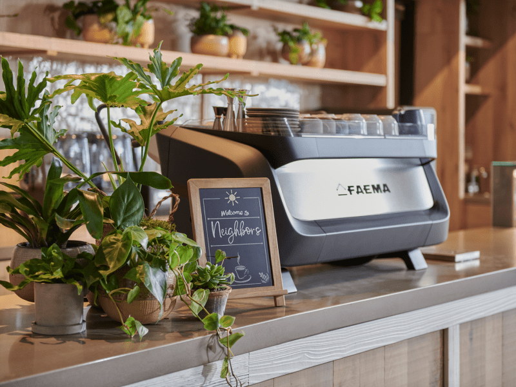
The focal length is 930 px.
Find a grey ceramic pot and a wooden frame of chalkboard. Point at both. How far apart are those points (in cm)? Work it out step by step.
Grey ceramic pot: pixel (36, 253), depth ≈ 201.5 cm
Wooden frame of chalkboard: pixel (235, 234), depth ≈ 220.7 cm
Offset in the image plane ≈ 42.8 cm
Depth offset = 220.7 - 201.5 = 19.2 cm
Straight-line distance = √(offset in the image plane² + depth offset²) = √(42.8² + 19.2²) = 46.9 cm
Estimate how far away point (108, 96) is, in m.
1.966
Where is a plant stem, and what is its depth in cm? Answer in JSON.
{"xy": [149, 136], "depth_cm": 204.9}
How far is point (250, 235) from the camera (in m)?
2.222
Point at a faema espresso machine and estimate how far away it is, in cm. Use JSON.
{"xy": [324, 180], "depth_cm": 252.0}
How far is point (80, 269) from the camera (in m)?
1.916
